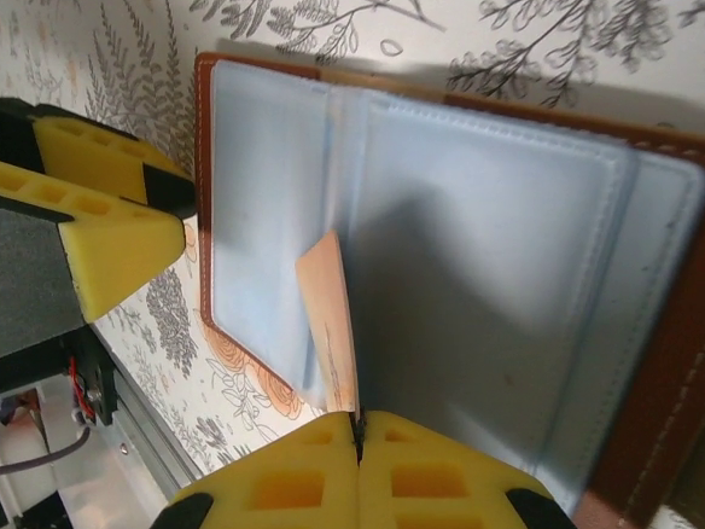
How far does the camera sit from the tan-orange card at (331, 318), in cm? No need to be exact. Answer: About 12 cm.
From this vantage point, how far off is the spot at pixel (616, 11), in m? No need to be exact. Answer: About 0.07 m.
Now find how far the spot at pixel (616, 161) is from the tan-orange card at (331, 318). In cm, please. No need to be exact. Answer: About 7 cm.
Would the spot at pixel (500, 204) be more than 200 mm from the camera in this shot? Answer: No.
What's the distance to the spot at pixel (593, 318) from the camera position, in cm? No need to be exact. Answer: About 8 cm.
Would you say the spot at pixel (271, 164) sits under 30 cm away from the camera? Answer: Yes.
